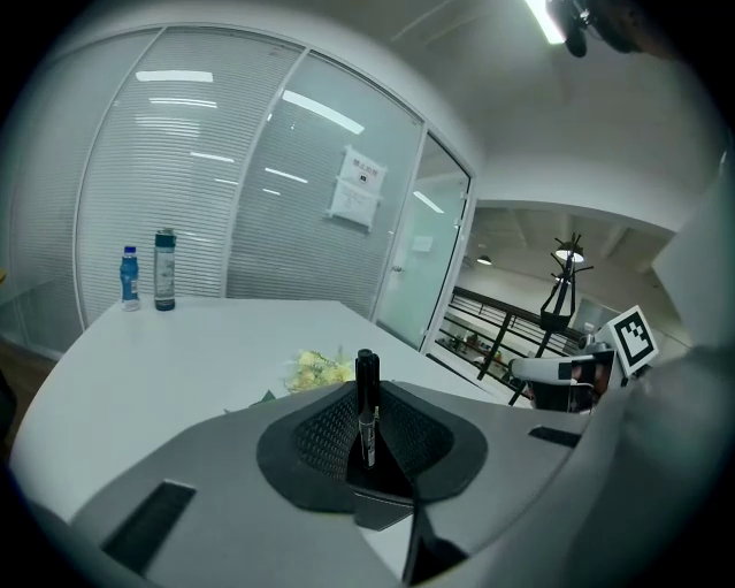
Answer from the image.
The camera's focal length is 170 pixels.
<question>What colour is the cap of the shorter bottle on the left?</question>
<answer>The cap of the shorter bottle is blue.</answer>
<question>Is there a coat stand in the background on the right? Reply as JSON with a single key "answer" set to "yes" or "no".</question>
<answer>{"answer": "yes"}</answer>
<question>Does the point at (436, 345) fall at a range of less than 3 meters from the camera?</question>
<answer>Yes</answer>
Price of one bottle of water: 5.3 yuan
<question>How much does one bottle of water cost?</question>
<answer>One bottle of water costs 5.3 yuan.</answer>
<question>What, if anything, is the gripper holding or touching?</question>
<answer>The gripper seems to be holding a dark, pen-like object upright between its black jaws.</answer>
